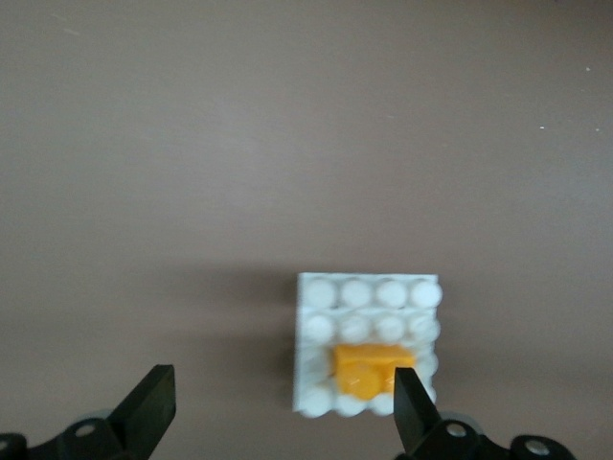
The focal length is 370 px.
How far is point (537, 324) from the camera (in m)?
0.367
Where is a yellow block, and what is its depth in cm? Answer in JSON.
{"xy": [365, 368], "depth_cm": 29.9}
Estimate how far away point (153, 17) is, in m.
0.307
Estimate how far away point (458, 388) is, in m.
0.362
